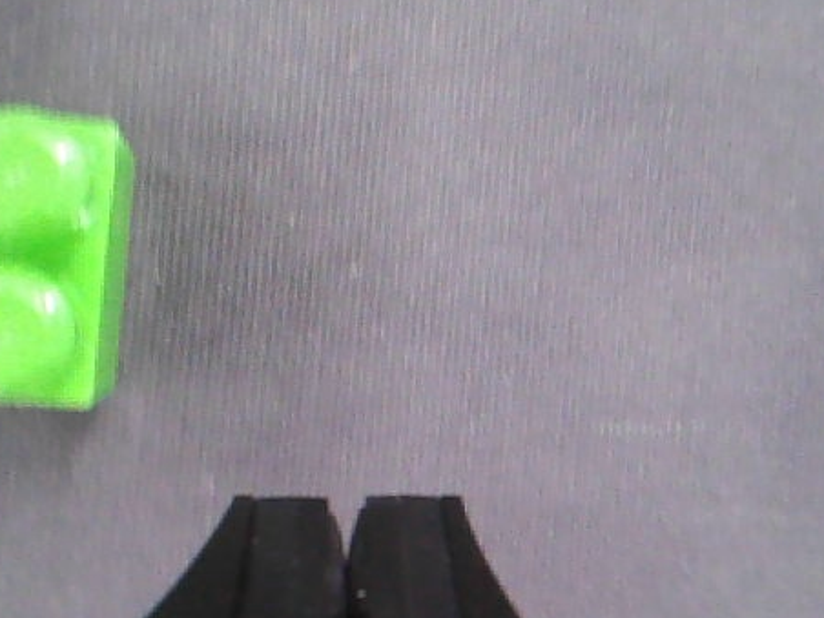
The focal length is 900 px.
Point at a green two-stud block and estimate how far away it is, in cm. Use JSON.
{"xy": [33, 259], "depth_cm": 19.5}
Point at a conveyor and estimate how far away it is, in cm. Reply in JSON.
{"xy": [589, 177], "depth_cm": 24.3}
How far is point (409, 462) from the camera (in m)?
0.24
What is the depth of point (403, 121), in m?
0.24
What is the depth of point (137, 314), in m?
0.24
